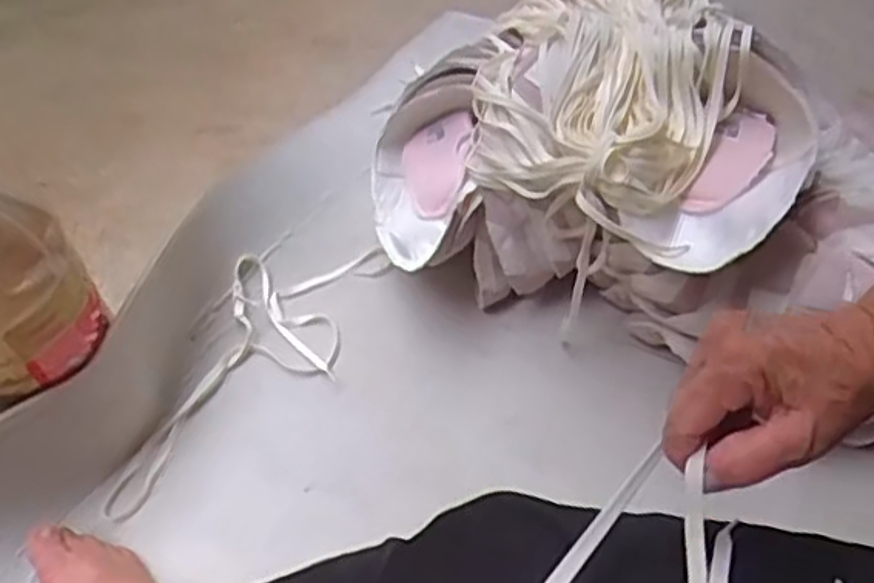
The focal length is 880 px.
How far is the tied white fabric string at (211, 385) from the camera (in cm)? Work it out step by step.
Opposite edges: (282, 240), (127, 519)
True size ≈ 31.8 cm
Apparent size = sqrt((282 - 127)^2 + (519 - 240)^2) = 319 px
Depth = focal length * true size / apparent size = 880 * 31.8 / 319 = 87.7 cm
